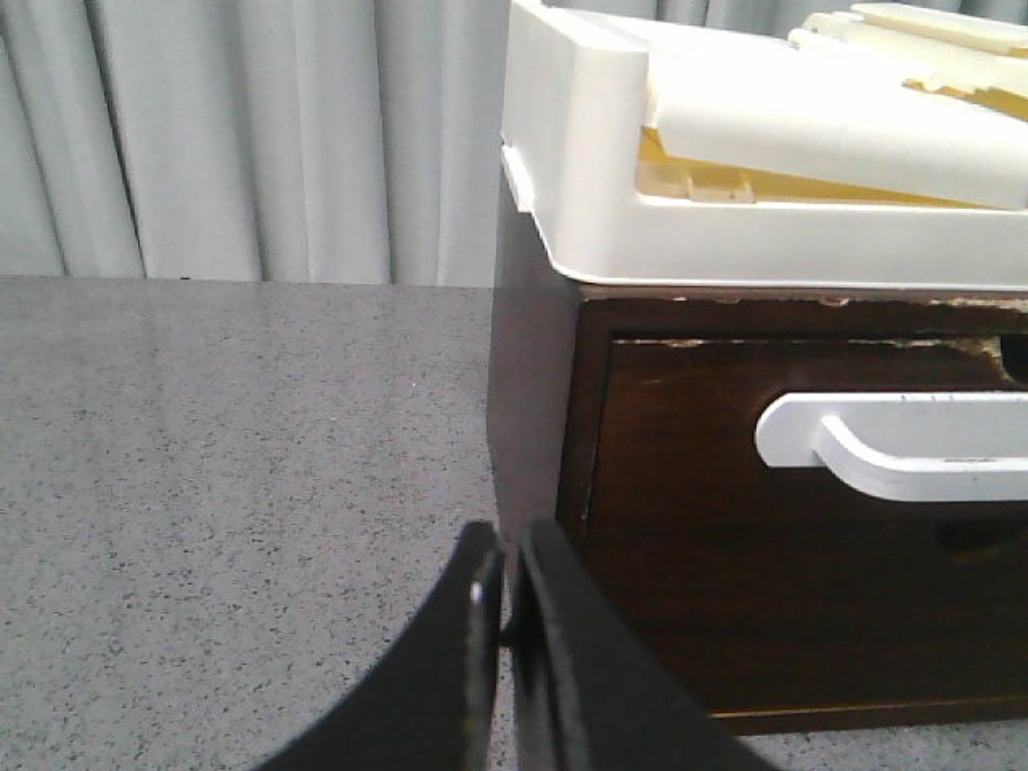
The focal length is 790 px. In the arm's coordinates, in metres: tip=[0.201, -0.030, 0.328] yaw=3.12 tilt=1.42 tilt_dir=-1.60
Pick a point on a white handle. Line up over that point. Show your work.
White handle: at (893, 445)
Where the gripper would land: below the image
Gap right in the image ~ 0.139 m
Gap up in the image ~ 0.143 m
Image right, in the arm's axes = (cos(yaw), sin(yaw)) = (cos(3.12), sin(3.12)) = (-1.000, 0.022)
Image up, in the arm's axes = (-sin(yaw), cos(yaw)) = (-0.022, -1.000)
Move = gap right * image right + gap up * image up = 0.139 * (-1.000, 0.022) + 0.143 * (-0.022, -1.000) = (-0.142, -0.140) m
Goal = tip + move = (0.201, -0.030) + (-0.142, -0.140) = (0.059, -0.170) m
Length of the move = sqrt((-0.142)**2 + (-0.140)**2) = 0.199 m
Lined up before the move (within 0.02 m)? 0.199 >= 0.02, so no
